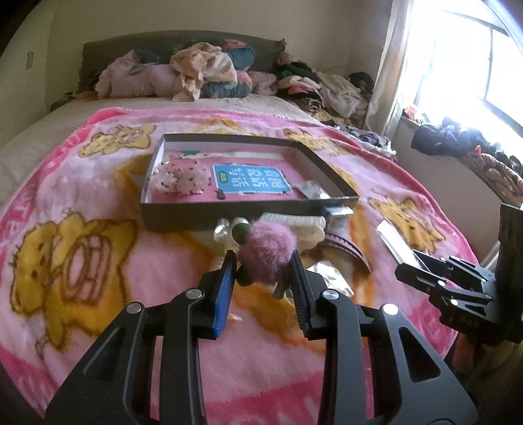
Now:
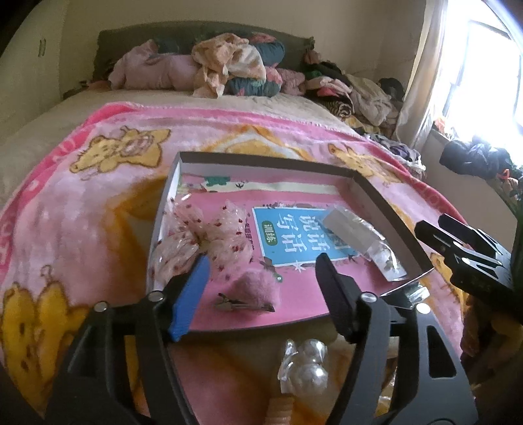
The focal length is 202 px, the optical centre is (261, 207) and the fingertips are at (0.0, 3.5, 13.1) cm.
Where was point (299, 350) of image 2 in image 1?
[230, 223]
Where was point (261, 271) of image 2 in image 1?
[214, 195]
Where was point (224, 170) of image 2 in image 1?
[195, 146]
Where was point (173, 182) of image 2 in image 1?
[159, 154]
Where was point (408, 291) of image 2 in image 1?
[328, 206]
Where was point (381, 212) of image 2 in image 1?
[317, 167]
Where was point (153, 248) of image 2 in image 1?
[145, 187]
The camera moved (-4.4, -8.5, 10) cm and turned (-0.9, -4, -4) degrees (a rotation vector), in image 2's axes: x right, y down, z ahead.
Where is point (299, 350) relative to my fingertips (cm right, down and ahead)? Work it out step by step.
In image 1: (230, 223)
Lens distortion: too large to triangulate
Depth ≈ 10.6 cm
Right of the camera ≈ 2.5 cm
Down from the camera ≈ 9.4 cm
From the fingertips = (right, down, depth) − fingertips = (2.5, 9.4, 10.6) − (0.0, 3.5, 13.1) = (2.5, 5.9, -2.5) cm
Would the fingertips close on that exact spot? no
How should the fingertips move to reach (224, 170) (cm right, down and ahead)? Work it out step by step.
In image 1: (195, 146)
Lens distortion: too large to triangulate
Depth ≈ 28.3 cm
Right of the camera ≈ -5.3 cm
Down from the camera ≈ -5.3 cm
From the fingertips = (right, down, depth) − fingertips = (-5.3, -5.3, 28.3) − (0.0, 3.5, 13.1) = (-5.3, -8.8, 15.2) cm
Would the fingertips close on that exact spot? no
